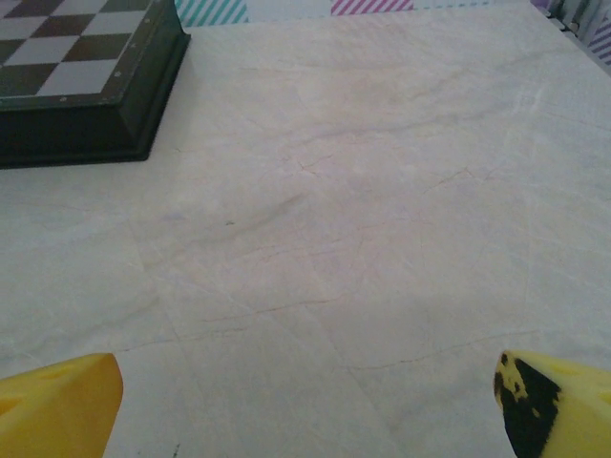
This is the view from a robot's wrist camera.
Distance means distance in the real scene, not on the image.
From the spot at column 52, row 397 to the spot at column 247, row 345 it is 10.0cm.
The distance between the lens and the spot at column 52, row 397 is 7.0cm.
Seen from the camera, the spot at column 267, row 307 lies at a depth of 17.6cm.
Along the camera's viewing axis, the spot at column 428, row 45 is 32.7cm out.
